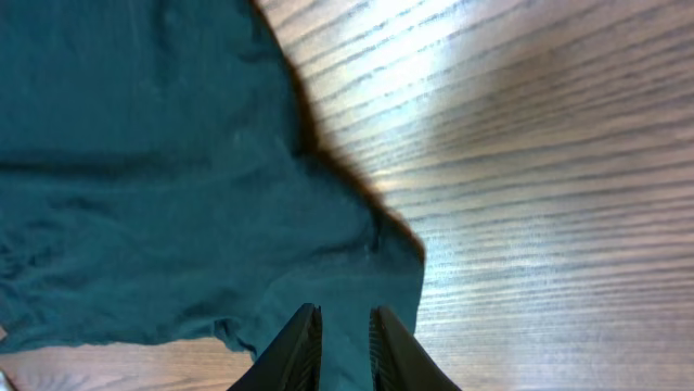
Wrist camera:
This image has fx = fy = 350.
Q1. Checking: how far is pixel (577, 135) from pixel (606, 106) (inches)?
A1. 0.6 in

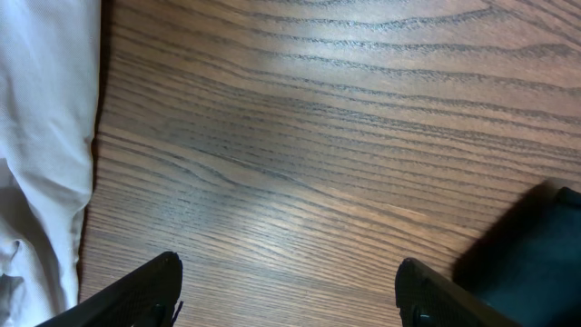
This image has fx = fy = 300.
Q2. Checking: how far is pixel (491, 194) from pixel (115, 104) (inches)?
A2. 9.1 in

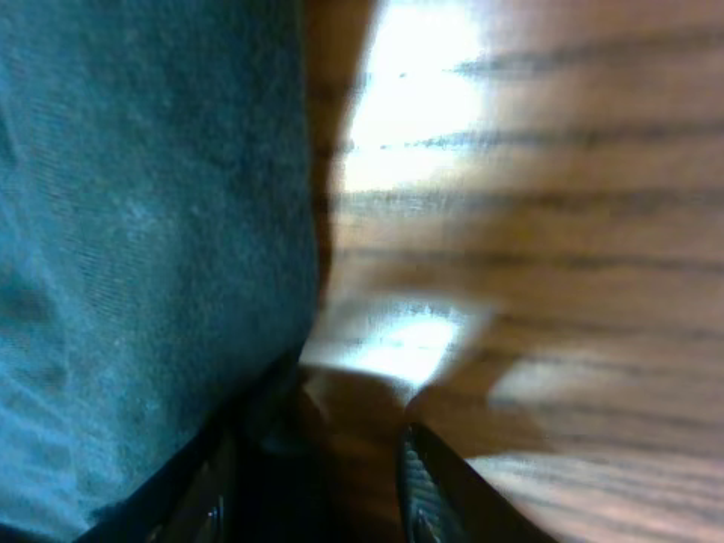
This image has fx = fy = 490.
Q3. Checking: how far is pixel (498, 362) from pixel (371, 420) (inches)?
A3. 1.1 in

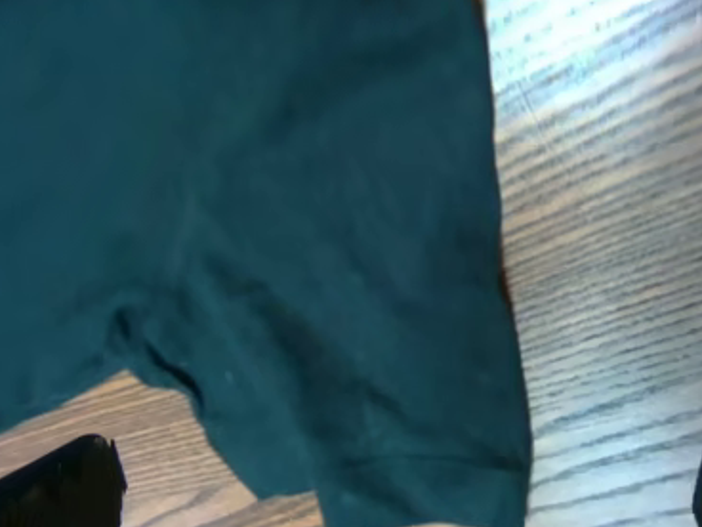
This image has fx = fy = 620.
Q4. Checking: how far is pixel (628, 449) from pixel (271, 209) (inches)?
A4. 5.1 in

